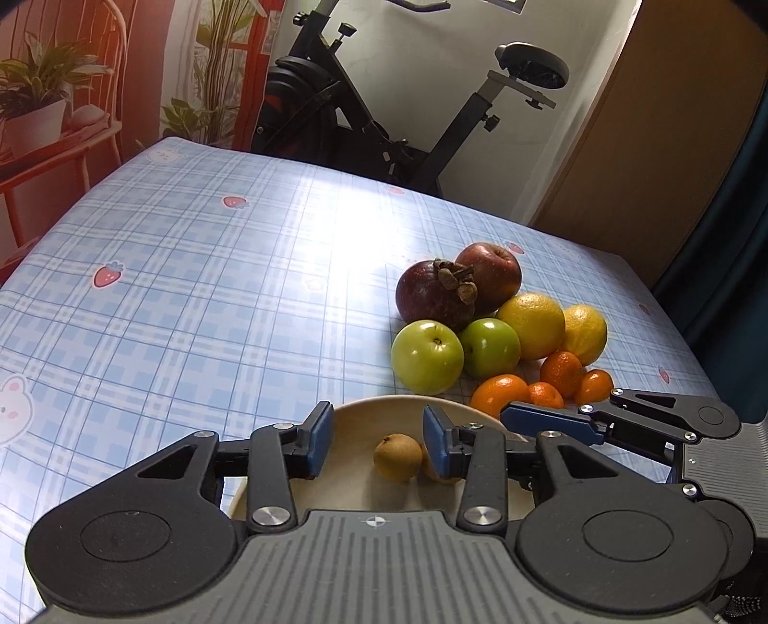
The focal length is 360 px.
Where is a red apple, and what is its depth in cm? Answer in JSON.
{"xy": [494, 273], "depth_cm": 28.0}
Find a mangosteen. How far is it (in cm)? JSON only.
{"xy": [435, 294], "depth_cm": 24.4}
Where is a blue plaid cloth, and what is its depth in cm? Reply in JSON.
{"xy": [191, 298], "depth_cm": 23.6}
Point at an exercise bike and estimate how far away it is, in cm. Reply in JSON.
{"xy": [352, 98], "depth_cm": 92.8}
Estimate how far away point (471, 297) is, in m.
0.243
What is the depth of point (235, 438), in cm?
17.9
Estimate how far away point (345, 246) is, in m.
0.333
